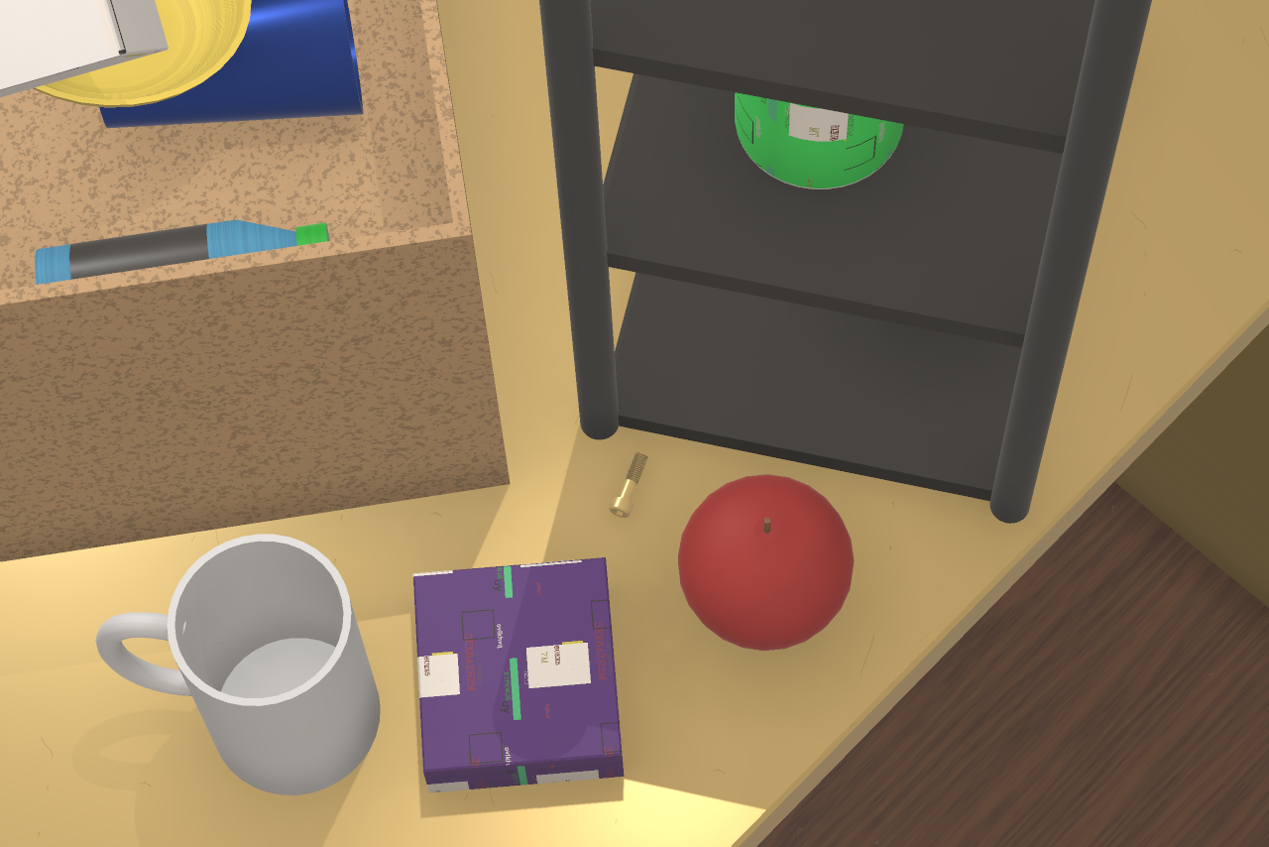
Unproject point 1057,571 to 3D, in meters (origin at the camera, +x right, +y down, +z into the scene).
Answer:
(0.316, 0.111, 2.190)

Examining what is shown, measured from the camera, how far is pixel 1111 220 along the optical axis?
1304 millimetres

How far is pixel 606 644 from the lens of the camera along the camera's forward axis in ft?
3.918

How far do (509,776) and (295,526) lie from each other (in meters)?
0.151

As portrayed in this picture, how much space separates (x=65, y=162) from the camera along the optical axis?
1327 millimetres

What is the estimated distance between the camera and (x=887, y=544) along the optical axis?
1.240 m

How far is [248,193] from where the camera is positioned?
4.323ft

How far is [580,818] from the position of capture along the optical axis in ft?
3.912

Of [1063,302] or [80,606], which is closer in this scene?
[1063,302]

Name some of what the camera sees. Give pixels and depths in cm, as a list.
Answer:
- box (517, 675): 118.9 cm

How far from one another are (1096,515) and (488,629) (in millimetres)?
1090

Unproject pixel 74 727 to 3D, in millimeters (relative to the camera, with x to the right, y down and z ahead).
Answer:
(-232, 126, 1214)

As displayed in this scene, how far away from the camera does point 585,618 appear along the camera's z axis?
1.199 meters

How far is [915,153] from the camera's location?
1.142 meters

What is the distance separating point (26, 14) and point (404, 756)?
336mm

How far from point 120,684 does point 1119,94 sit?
514mm

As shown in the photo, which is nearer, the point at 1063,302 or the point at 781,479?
the point at 1063,302
